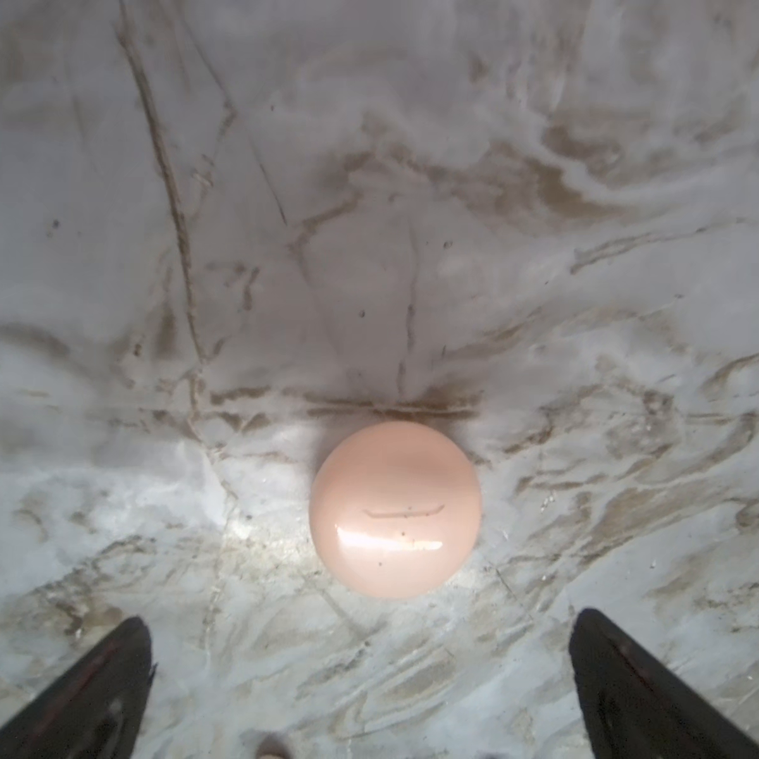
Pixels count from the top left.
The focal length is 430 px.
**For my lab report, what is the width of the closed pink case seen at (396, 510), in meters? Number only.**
0.048

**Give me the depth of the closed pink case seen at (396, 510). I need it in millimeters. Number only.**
113

